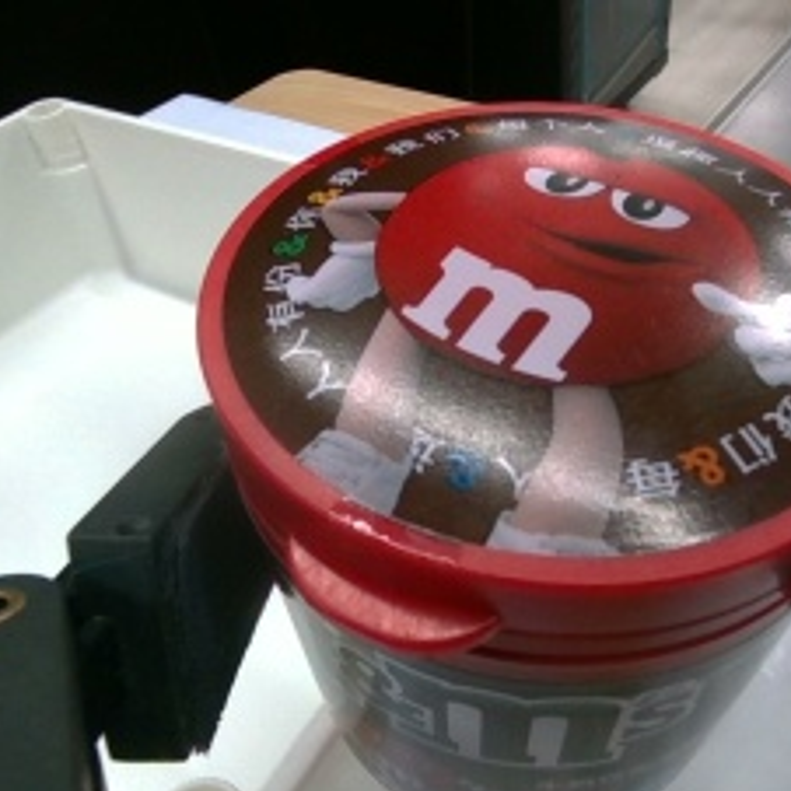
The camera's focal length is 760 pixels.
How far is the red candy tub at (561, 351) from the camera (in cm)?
7.4
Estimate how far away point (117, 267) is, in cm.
37.3
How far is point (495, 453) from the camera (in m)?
0.061
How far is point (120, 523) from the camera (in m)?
0.068
